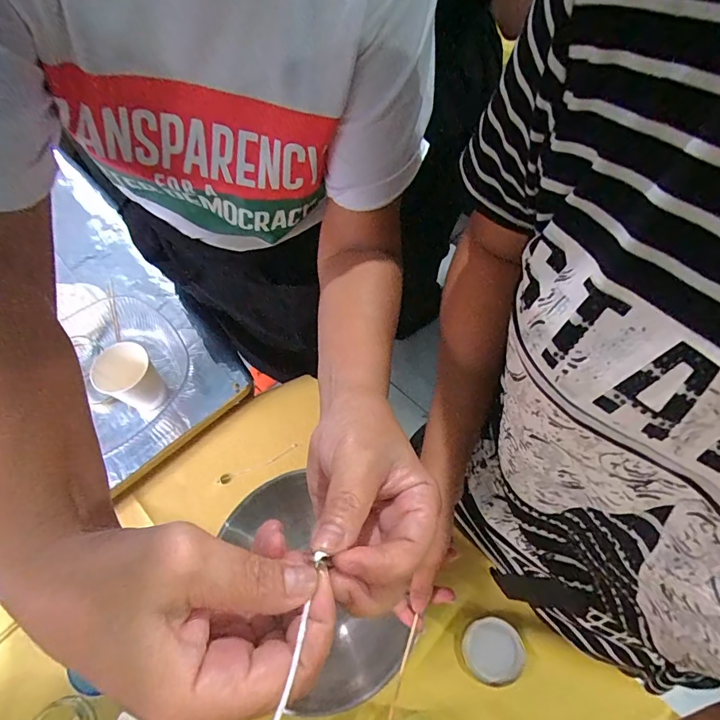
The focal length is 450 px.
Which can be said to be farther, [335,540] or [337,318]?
[337,318]

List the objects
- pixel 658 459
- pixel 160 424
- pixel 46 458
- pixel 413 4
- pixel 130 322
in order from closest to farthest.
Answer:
pixel 658 459 → pixel 46 458 → pixel 413 4 → pixel 160 424 → pixel 130 322

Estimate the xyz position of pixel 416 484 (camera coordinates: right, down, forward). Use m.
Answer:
(0.032, 0.069, 0.252)

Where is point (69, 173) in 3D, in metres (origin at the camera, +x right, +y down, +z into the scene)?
(-0.541, -0.347, 0.840)

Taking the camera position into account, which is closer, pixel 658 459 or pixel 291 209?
pixel 658 459

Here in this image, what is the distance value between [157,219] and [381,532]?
0.418m

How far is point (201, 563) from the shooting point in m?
0.174

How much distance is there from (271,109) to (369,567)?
1.062 ft

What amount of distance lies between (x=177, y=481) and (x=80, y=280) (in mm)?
396

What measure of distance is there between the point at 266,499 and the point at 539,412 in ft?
1.295

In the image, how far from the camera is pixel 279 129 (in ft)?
1.156

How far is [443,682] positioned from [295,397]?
0.410 metres

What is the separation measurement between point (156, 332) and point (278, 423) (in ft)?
0.804

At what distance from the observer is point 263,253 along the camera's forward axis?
1.631 ft

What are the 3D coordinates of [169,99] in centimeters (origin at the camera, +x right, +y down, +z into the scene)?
(-14.4, -19.7, 34.1)

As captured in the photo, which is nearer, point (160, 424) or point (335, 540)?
point (335, 540)

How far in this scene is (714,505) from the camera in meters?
0.193

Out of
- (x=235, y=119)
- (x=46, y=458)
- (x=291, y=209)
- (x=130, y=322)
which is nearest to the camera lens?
(x=46, y=458)

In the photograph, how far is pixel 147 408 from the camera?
0.640m

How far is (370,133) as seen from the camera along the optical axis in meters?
0.359

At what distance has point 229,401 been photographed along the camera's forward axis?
0.652 metres

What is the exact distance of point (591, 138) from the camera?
19.0cm

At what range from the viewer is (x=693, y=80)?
15.8 cm
